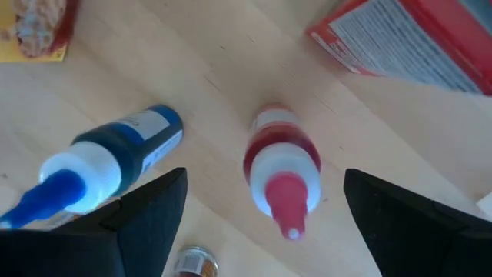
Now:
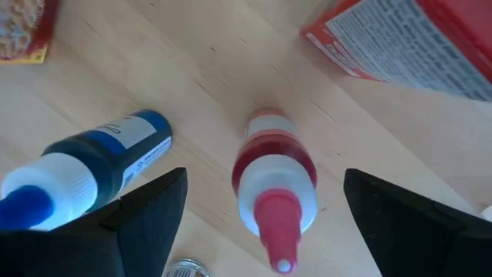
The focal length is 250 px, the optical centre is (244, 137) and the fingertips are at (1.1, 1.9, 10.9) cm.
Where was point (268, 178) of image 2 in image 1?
[278, 162]
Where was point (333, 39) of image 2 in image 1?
[336, 38]
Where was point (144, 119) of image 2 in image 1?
[159, 113]
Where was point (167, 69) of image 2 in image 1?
[178, 66]
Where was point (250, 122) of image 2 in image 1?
[257, 116]
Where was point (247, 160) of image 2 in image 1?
[257, 148]
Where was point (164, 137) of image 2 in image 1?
[176, 130]
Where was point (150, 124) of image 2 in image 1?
[164, 118]
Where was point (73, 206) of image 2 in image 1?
[102, 189]
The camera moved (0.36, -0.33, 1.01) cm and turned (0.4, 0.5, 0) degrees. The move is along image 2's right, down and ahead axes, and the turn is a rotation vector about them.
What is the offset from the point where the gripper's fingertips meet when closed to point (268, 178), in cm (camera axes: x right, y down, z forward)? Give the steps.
In image 1: (278, 162)
Lens distortion: small
With the camera's turn undone = (278, 162) rotated by (-0.4, -0.5, 0) degrees = (276, 164)
Parallax in y = 164 - 178 = -14 px
Pixels from centre = 164 - 137 = 27 px
Depth = (focal length * move down - pixels from centre * move ahead) / parallax = (250 * (-0.33) - 27 * 1.01) / (-14) = (-82.5 - 27.27) / (-14) = -109.77 / (-14) = 7.8 cm
Right of the camera = (x - centre x) * depth / focal length = (268 - 244) * 7.8 / 250 = 0.7 cm
Down from the camera = (y - centre y) * depth / focal length = (178 - 137) * 7.8 / 250 = 1.3 cm
Offset = (right, down, depth) - fingertips = (0.7, 1.3, 7.8) - (1.1, 1.9, 10.9) = (-0.4, -0.6, -3.1) cm
Would closing now pinch that exact spot? maybe
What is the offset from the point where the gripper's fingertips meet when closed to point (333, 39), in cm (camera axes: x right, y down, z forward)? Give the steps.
In image 1: (336, 38)
Lens distortion: small
With the camera's turn undone = (336, 38) rotated by (-0.4, -0.5, 0) degrees = (333, 40)
Parallax in y = 40 - 39 = 1 px, too small to triangulate
Estimated depth ≈ 10.7 cm
Right of the camera = (x - centre x) * depth / focal length = (333 - 244) * 10.7 / 250 = 3.8 cm
Down from the camera = (y - centre y) * depth / focal length = (39 - 137) * 10.7 / 250 = -4.2 cm
Offset = (right, down, depth) - fingertips = (3.8, -4.2, 10.7) - (1.1, 1.9, 10.9) = (2.7, -6.1, -0.2) cm
Would closing now pinch that exact spot? no
